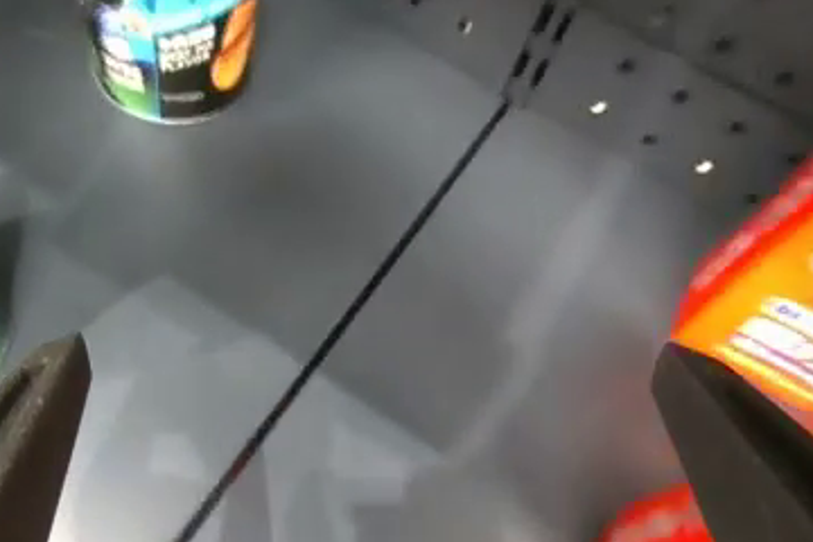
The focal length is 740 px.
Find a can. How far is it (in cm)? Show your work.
Location: (175, 23)
Endpoints: (95, 49), (249, 49)
Size in the image = 249 − 95 = 154 px
True size ≈ 5.9 cm
Distance from the camera = focal length × true size ÷ size in the image = 740 × 5.9 ÷ 154 = 28.4 cm
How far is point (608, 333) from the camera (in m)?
0.30
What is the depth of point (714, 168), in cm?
31.6
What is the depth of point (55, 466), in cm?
10.5
